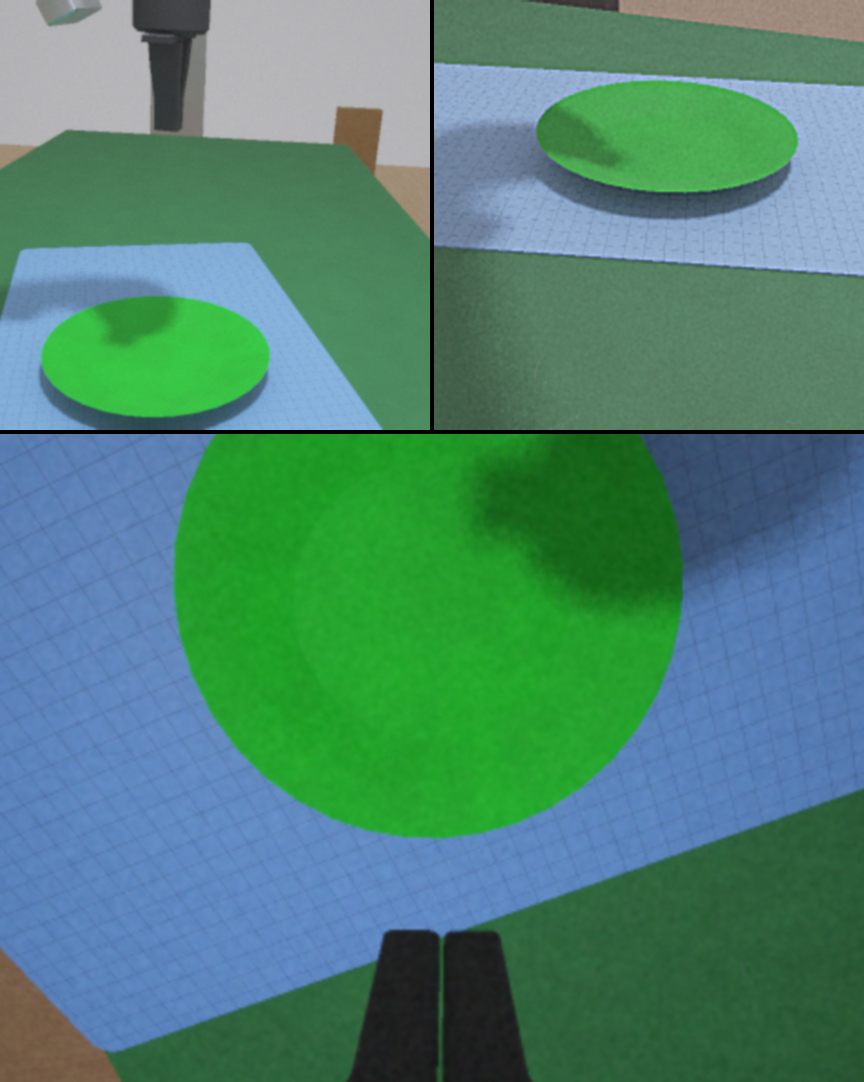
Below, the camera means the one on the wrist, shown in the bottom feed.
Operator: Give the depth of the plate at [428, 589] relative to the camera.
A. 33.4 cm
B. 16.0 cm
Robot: A
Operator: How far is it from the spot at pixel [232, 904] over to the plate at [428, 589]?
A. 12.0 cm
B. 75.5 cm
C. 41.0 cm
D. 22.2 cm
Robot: D
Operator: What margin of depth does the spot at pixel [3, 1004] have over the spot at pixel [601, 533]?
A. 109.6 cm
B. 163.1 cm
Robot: A
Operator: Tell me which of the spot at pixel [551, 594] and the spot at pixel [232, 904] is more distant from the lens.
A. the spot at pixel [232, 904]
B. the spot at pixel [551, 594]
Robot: A
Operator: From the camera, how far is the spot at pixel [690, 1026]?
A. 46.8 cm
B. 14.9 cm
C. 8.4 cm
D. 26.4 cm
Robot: A
